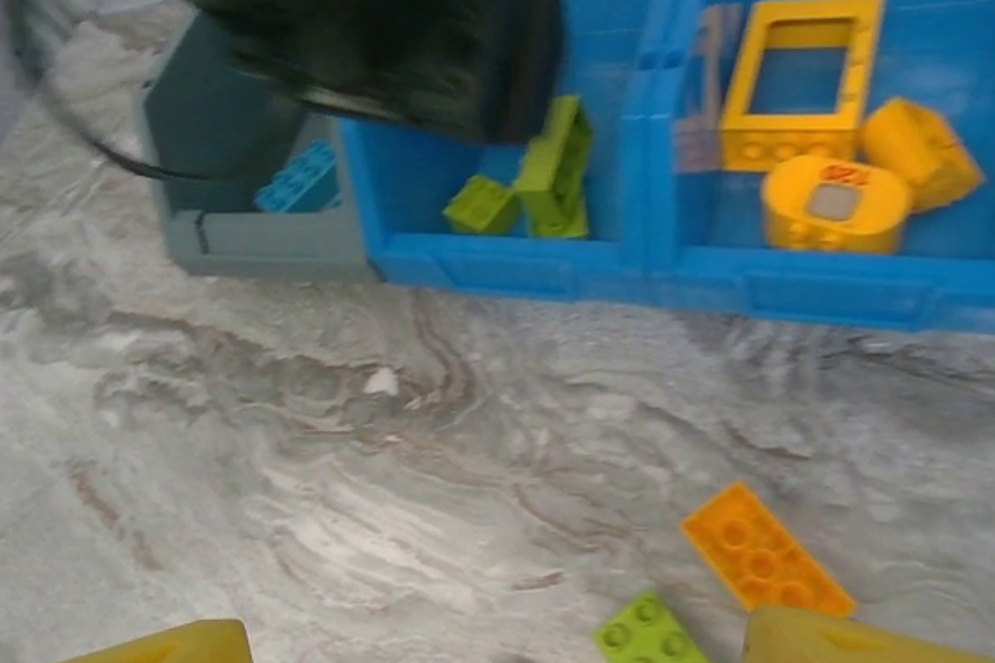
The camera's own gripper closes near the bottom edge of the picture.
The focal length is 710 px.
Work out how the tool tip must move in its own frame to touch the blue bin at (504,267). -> 8 millimetres right; 28 millimetres down; 273 millimetres forward.
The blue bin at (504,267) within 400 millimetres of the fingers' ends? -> Yes.
